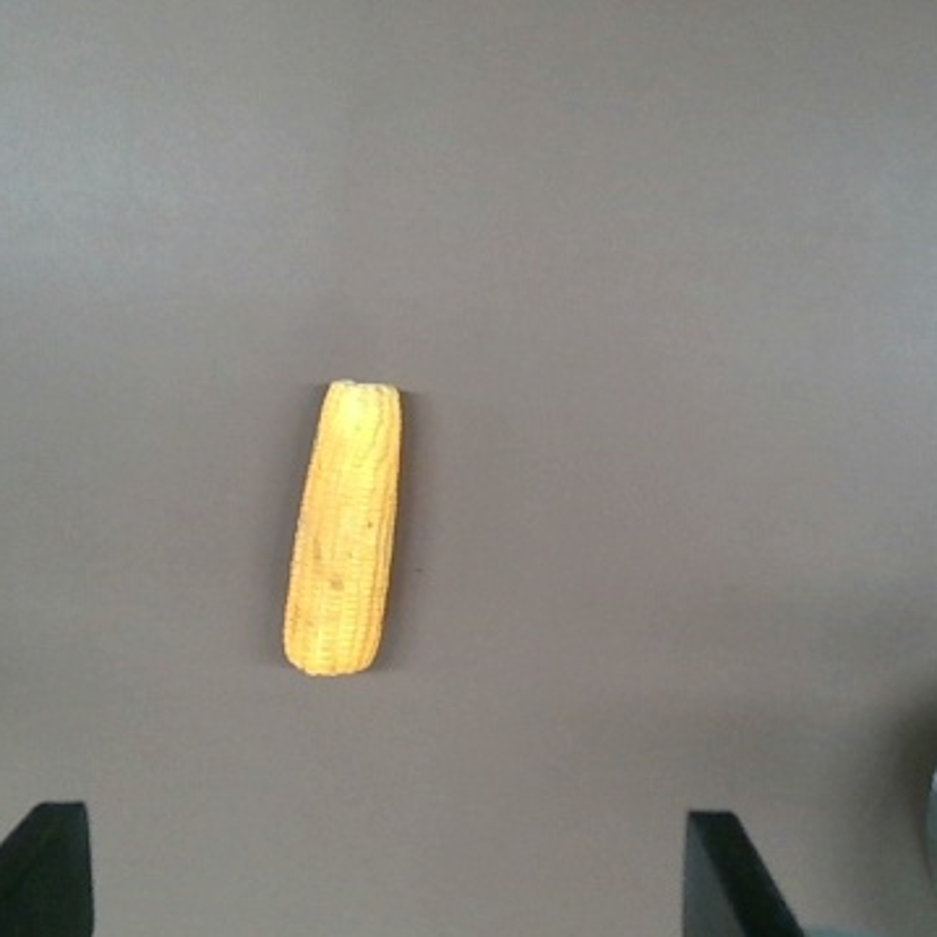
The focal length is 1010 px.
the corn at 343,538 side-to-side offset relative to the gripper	4.6 centimetres left.
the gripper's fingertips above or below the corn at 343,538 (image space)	Below.
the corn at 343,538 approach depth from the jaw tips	34.7 centimetres.
